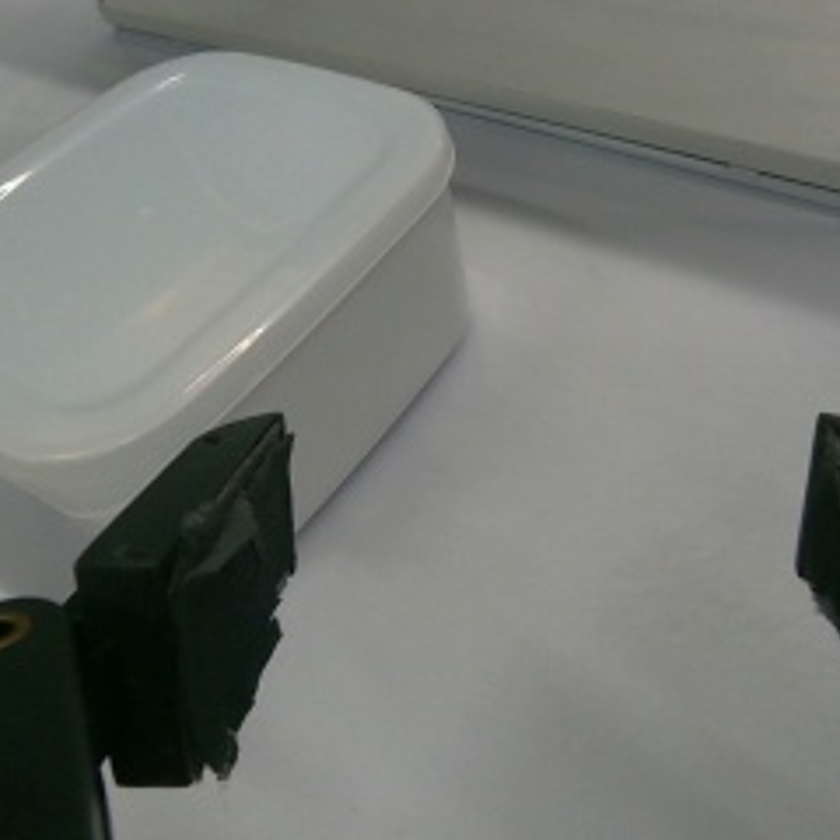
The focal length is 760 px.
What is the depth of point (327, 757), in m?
0.161
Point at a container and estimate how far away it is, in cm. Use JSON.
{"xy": [190, 271], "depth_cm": 16.0}
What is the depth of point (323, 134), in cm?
18.3
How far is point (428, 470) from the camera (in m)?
0.200
